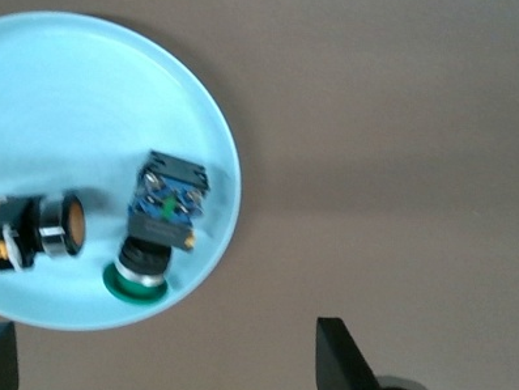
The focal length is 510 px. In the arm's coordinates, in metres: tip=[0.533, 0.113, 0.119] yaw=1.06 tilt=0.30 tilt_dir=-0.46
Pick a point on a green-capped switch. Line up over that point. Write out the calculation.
Green-capped switch: pixel (156, 227)
Going straight down, the gripper lands at: (177, 185)
Gap right in the picture ~ -0.012 m
Gap up in the picture ~ -0.022 m
Picture right, in the arm's axes = (cos(yaw), sin(yaw)) = (cos(1.06), sin(1.06)) = (0.489, 0.872)
Picture up, in the arm's axes = (-sin(yaw), cos(yaw)) = (-0.872, 0.489)
Move = gap right * picture right + gap up * picture up = -0.012 * (0.489, 0.872) + (-0.022) * (-0.872, 0.489) = (0.013, -0.021) m
Goal = tip + move = (0.533, 0.113) + (0.013, -0.021) = (0.546, 0.092) m
Distance to move = sqrt(0.013**2 + (-0.021)**2) = 0.025 m
Lined up already (within 0.02 m)? 0.025 >= 0.02, so no
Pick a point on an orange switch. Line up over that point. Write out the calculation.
Orange switch: pixel (16, 234)
Going straight down, the gripper lands at: (177, 185)
Gap right in the picture ~ -0.081 m
Gap up in the picture ~ -0.019 m
Picture right, in the arm's axes = (cos(yaw), sin(yaw)) = (cos(1.06), sin(1.06)) = (0.489, 0.872)
Picture up, in the arm's axes = (-sin(yaw), cos(yaw)) = (-0.872, 0.489)
Move = gap right * picture right + gap up * picture up = -0.081 * (0.489, 0.872) + (-0.019) * (-0.872, 0.489) = (-0.023, -0.080) m
Goal = tip + move = (0.533, 0.113) + (-0.023, -0.080) = (0.510, 0.033) m
Distance to move = sqrt((-0.023)**2 + (-0.080)**2) = 0.083 m
Lined up already (within 0.02 m)? 0.083 >= 0.02, so no
